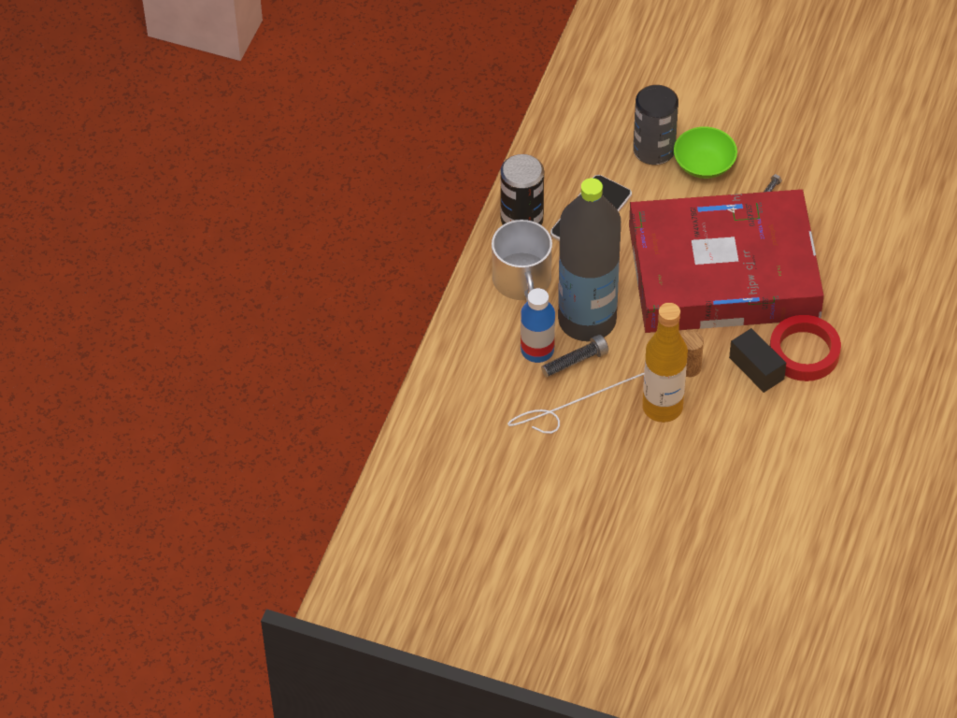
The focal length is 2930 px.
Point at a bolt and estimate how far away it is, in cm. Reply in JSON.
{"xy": [577, 356], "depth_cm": 433.5}
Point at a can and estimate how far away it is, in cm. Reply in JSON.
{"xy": [655, 124], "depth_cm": 449.4}
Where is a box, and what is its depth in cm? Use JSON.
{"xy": [726, 259], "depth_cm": 439.1}
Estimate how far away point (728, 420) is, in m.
4.29
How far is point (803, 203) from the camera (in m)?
4.45
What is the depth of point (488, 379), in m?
4.34
